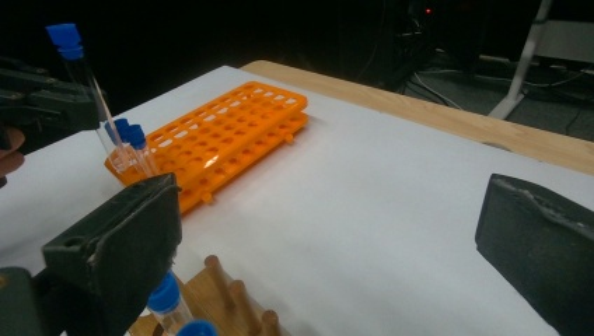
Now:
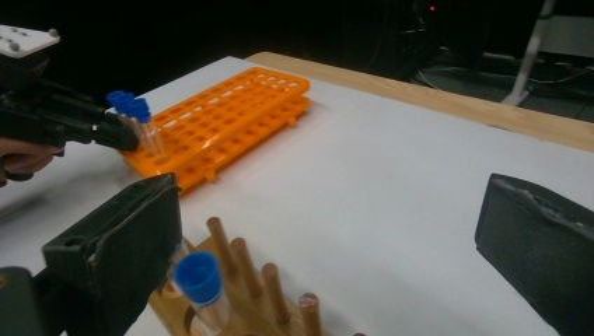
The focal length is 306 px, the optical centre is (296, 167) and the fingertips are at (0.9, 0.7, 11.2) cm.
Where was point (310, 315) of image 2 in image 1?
out of view
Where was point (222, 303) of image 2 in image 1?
out of view
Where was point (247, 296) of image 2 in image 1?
[245, 331]
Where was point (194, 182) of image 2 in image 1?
[190, 205]
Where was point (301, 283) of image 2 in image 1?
[301, 316]
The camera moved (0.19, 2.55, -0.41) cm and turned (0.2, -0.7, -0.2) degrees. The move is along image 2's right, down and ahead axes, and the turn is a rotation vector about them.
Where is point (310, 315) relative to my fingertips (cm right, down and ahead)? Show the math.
Match in image 1: out of view, so can't triangulate
Estimated depth ≈ 15.4 cm
Right of the camera = (x - centre x) · depth / focal length = (310 - 296) · 15.4 / 306 = 0.7 cm
Down from the camera = (y - centre y) · depth / focal length = (315 - 167) · 15.4 / 306 = 7.4 cm
From the fingertips = (right, down, depth) - fingertips = (0.7, 7.4, 15.4) - (0.9, 0.7, 11.2) = (-0.2, 6.7, 4.2) cm
If I closed now, would that point be between the fingertips? no
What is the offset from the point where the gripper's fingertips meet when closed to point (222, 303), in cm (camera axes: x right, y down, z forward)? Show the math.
Match in image 1: out of view, so can't triangulate
Estimated depth ≈ 13.1 cm
Right of the camera = (x - centre x) · depth / focal length = (222 - 296) · 13.1 / 306 = -3.2 cm
Down from the camera = (y - centre y) · depth / focal length = (303 - 167) · 13.1 / 306 = 5.8 cm
From the fingertips = (right, down, depth) - fingertips = (-3.2, 5.8, 13.1) - (0.9, 0.7, 11.2) = (-4.1, 5.1, 1.9) cm
If I closed now, would that point be between the fingertips? no
